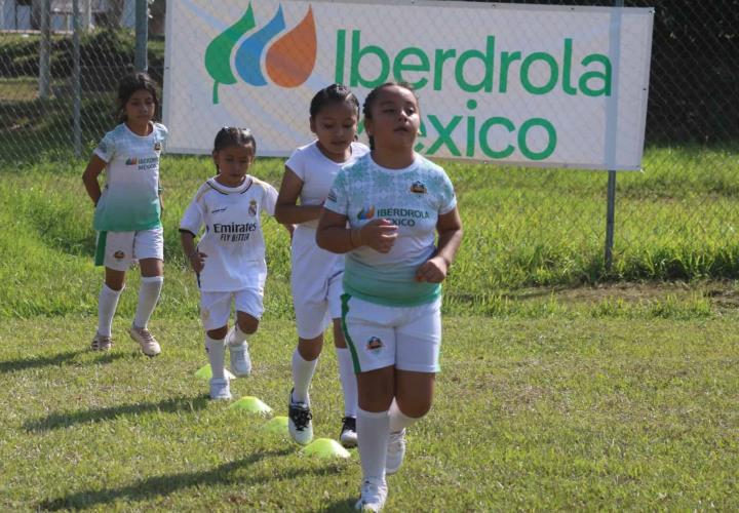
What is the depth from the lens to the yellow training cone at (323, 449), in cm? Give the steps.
Edges: (302, 449), (349, 452)
True size parallel to the image plane ≈ 20.5 cm
Size in the image = √((349 − 302)² + (452 − 449)²) = 47 px
Focal length ≈ 2330 px
Distance from the camera = focal length × true size ÷ size in the image = 2330 × 20.5 ÷ 47 = 1016.3 cm
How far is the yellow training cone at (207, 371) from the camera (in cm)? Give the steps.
Edges: (194, 375), (235, 376)
True size parallel to the image plane ≈ 22.9 cm
Size in the image = √((235 − 194)² + (376 − 375)²) = 41 px
Distance from the camera = focal length × true size ÷ size in the image = 2330 × 22.9 ÷ 41 = 1301.4 cm
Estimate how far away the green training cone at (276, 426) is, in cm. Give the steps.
Edges: (264, 425), (288, 425)
True size parallel to the image plane ≈ 11.4 cm
Size in the image = 288 − 264 = 24 px
Distance from the camera = focal length × true size ÷ size in the image = 2330 × 11.4 ÷ 24 = 1106.8 cm
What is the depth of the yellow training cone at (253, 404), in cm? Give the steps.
Edges: (233, 402), (272, 412)
True size parallel to the image plane ≈ 19.9 cm
Size in the image = √((272 − 233)² + (412 − 402)²) = 40 px
Distance from the camera = focal length × true size ÷ size in the image = 2330 × 19.9 ÷ 40 = 1159.2 cm
